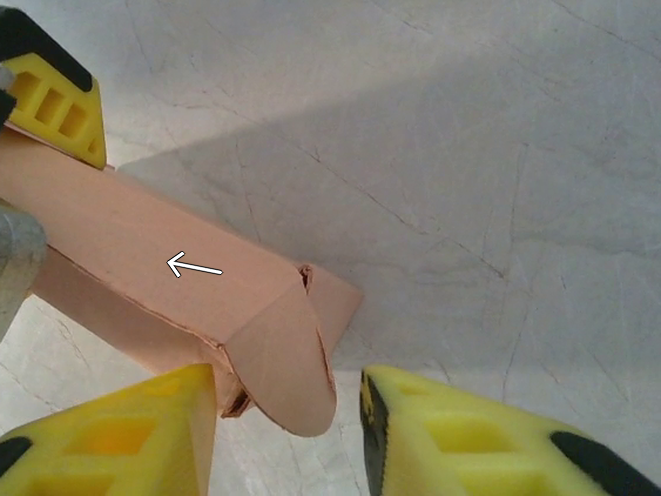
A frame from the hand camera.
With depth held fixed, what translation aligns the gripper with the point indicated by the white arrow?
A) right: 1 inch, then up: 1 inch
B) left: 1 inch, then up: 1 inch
B
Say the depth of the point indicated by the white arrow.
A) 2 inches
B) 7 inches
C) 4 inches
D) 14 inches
C
